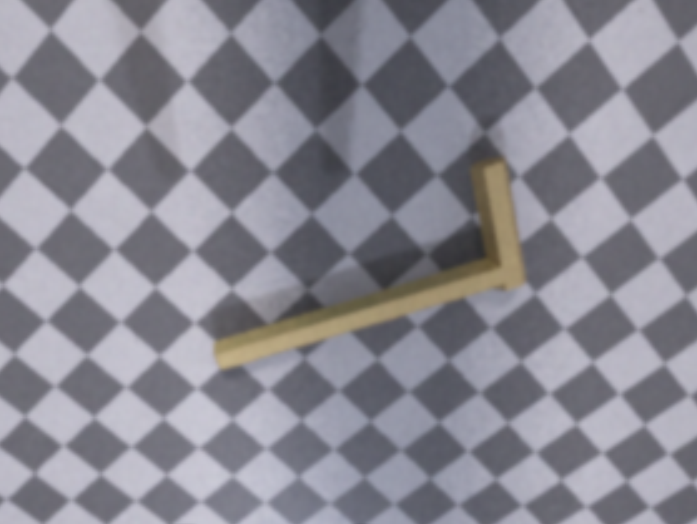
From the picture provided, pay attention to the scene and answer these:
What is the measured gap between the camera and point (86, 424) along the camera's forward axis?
0.520 ft

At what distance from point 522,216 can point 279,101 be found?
0.066m

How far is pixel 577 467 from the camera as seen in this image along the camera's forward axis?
0.602 feet

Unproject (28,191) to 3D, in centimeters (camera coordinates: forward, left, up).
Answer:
(13.9, 7.7, 1.7)

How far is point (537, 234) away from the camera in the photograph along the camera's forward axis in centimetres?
16.0

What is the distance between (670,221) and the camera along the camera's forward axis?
0.536ft

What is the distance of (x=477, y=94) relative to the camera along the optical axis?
0.148 m

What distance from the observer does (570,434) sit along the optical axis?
0.589ft

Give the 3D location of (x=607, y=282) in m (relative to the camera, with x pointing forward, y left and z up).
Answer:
(0.166, -0.065, -0.006)

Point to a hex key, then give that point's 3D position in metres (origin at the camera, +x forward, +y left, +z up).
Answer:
[404,294], at (0.152, -0.013, -0.009)

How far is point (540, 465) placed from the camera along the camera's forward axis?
0.595 ft

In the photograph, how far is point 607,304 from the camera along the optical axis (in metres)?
0.168
